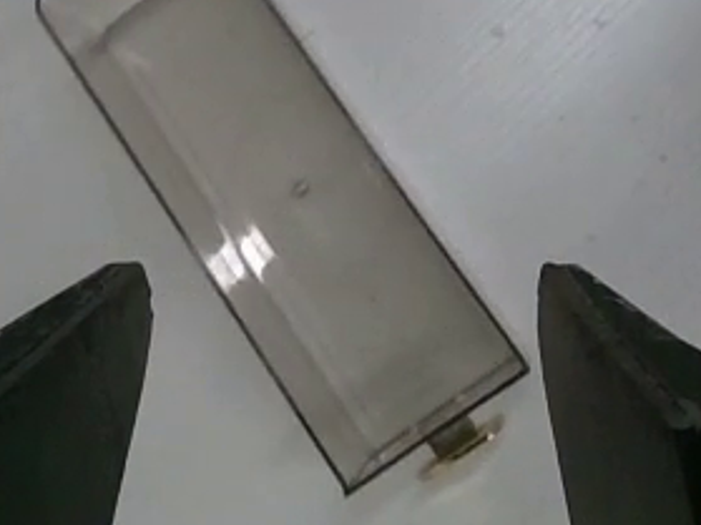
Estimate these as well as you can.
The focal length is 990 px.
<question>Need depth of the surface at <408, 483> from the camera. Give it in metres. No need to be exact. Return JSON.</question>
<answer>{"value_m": 0.41}</answer>
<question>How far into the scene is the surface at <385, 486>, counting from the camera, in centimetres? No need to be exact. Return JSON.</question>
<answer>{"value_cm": 41}</answer>
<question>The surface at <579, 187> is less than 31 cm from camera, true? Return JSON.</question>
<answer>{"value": false}</answer>
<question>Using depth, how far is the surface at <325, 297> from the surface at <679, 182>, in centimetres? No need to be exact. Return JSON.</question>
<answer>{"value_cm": 15}</answer>
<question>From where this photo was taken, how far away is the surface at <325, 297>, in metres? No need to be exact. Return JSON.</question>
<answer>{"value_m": 0.42}</answer>
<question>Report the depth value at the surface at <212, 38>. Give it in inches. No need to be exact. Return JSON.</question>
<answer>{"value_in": 17}</answer>
